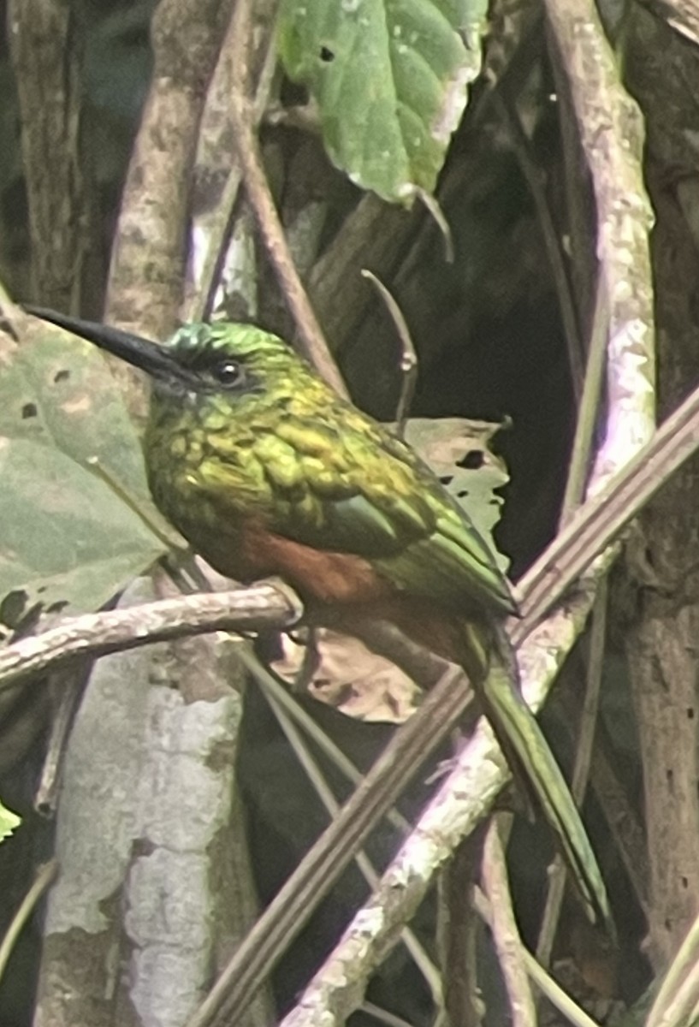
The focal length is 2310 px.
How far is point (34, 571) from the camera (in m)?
0.616
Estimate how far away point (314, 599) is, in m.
0.514
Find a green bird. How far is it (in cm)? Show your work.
Location: (334, 520)
Edges: (51, 311), (610, 919)
Apparent size = sqrt((610 - 51)^2 + (919 - 311)^2) = 826 px
Physical size: about 18.3 cm
Depth = focal length * physical size / apparent size = 2310 * 18.3 / 826 = 51.2 cm
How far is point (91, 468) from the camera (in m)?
0.631
